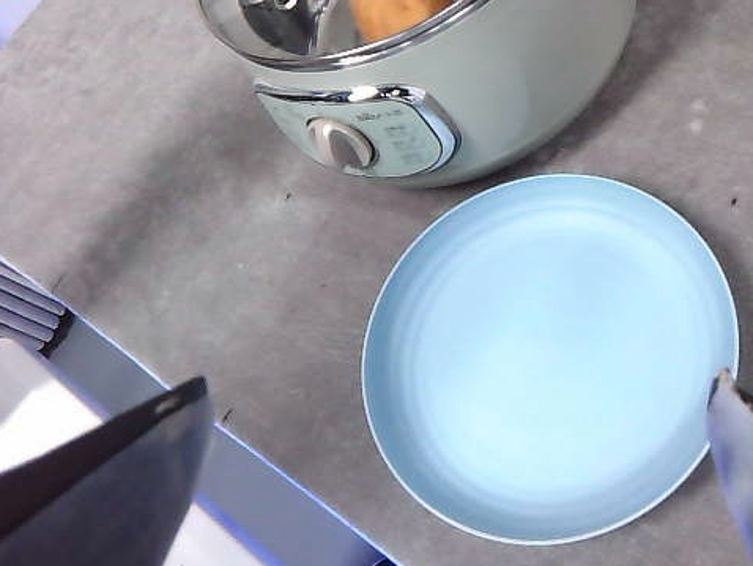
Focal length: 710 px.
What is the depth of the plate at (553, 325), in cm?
37.3
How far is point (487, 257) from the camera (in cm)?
42.3
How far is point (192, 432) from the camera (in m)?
0.118
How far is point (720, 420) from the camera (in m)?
0.127
